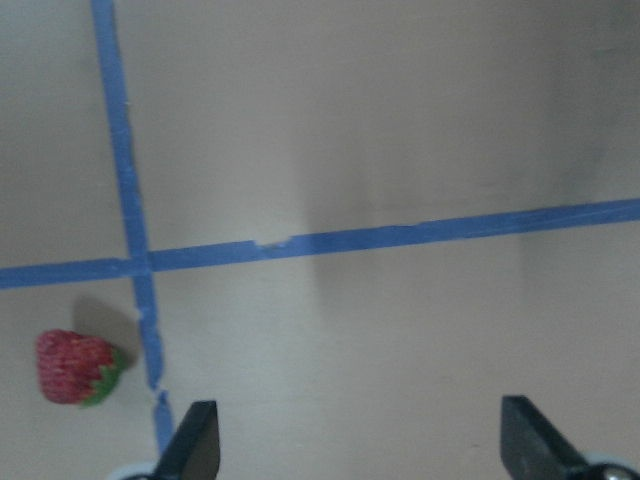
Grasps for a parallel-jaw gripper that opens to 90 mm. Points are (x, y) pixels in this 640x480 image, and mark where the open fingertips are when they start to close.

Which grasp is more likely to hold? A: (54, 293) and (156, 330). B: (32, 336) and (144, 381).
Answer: B

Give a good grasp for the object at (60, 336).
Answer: [[43, 304], [132, 404]]

